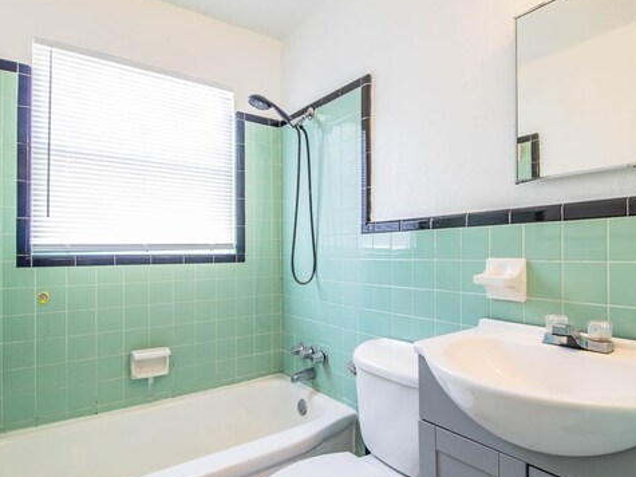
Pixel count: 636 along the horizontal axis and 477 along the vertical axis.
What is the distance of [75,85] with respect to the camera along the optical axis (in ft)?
6.25

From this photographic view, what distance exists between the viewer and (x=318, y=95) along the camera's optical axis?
2128 millimetres

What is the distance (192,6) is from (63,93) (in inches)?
32.5

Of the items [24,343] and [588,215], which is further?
[24,343]

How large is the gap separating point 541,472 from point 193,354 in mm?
1768

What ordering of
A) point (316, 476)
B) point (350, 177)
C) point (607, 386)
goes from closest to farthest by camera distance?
1. point (607, 386)
2. point (316, 476)
3. point (350, 177)

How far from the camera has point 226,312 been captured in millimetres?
2205

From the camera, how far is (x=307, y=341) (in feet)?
6.99

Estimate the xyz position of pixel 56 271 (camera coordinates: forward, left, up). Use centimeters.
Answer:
(179, 120, -16)

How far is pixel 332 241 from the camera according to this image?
197 centimetres

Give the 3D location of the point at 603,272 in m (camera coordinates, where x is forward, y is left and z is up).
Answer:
(0.99, -0.78, -0.09)

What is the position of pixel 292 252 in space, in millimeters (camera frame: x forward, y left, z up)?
(2231, 145, -87)

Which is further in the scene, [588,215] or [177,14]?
[177,14]

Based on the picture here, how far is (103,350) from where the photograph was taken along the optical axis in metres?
1.87

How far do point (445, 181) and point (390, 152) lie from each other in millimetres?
334

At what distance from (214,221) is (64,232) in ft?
2.37

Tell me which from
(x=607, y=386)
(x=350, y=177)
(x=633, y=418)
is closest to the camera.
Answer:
(x=633, y=418)

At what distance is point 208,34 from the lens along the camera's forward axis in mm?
2253

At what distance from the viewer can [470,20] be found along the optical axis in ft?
4.47

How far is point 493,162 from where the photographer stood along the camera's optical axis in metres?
1.28

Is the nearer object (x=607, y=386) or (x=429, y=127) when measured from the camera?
(x=607, y=386)

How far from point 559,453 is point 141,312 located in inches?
73.7

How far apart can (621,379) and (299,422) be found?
1.60 metres
